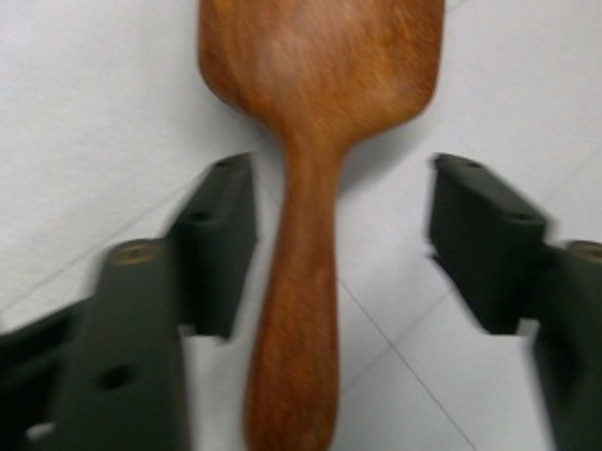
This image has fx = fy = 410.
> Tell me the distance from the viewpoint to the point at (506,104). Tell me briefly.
Roughly 17.5 cm from the viewpoint.
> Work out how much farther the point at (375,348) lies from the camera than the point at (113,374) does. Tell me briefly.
Something like 9.3 cm.
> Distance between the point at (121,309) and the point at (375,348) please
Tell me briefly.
approx 10.5 cm
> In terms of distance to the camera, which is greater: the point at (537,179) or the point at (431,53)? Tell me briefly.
That would be the point at (537,179).
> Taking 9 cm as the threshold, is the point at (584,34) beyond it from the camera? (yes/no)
yes
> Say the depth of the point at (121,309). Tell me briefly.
Maybe 6.4 cm.
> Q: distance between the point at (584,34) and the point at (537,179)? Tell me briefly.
Approximately 8.2 cm.
